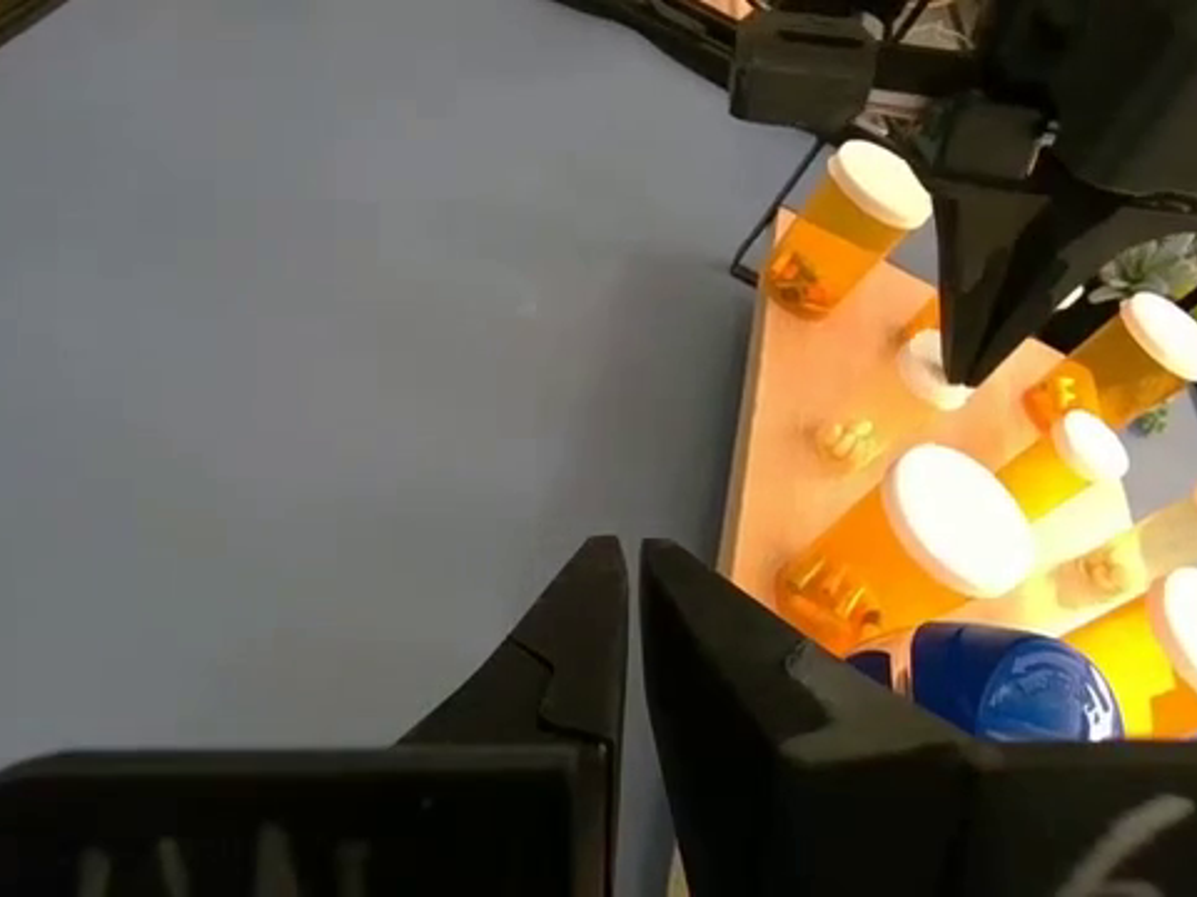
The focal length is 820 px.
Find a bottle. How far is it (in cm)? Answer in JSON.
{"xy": [866, 208], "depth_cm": 31.9}
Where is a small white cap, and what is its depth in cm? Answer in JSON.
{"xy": [961, 526], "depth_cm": 21.6}
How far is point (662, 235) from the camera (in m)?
0.438
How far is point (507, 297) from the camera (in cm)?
36.7
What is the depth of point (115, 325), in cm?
28.5
